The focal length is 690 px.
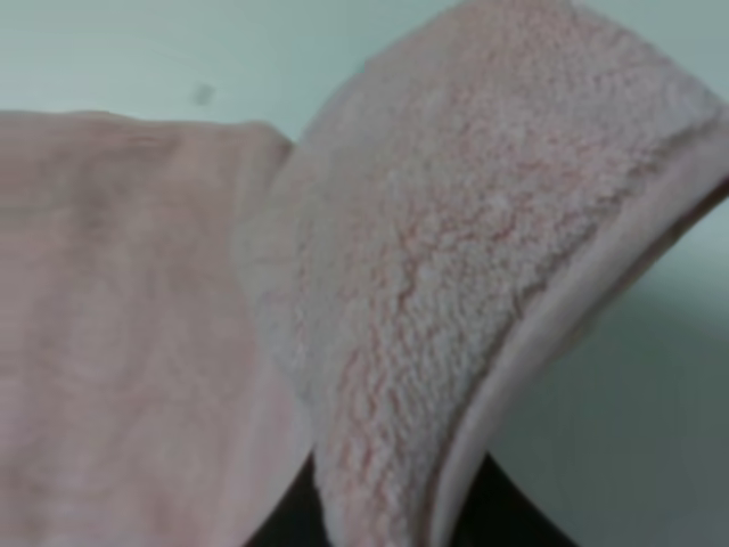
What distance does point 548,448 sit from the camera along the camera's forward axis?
248 millimetres

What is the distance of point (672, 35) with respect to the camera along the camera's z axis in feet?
0.871

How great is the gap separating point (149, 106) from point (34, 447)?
137 millimetres

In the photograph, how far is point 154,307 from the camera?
0.851 feet

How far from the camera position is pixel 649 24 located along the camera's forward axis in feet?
0.875

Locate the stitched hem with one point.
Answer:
(535, 353)

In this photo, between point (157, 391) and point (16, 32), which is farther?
point (16, 32)

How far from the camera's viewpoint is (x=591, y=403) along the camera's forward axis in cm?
24.9

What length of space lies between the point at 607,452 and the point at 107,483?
0.582 feet

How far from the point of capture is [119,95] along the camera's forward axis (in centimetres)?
28.3

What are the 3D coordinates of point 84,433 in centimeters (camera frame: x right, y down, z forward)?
(-10.2, 5.7, 25.3)

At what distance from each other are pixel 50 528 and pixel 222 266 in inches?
4.38

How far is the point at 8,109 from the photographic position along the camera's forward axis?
0.932 feet

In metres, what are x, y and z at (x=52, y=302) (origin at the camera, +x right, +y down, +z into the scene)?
(-0.118, 0.010, 0.262)

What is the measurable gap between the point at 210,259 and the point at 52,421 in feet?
0.265

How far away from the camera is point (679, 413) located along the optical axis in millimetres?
246
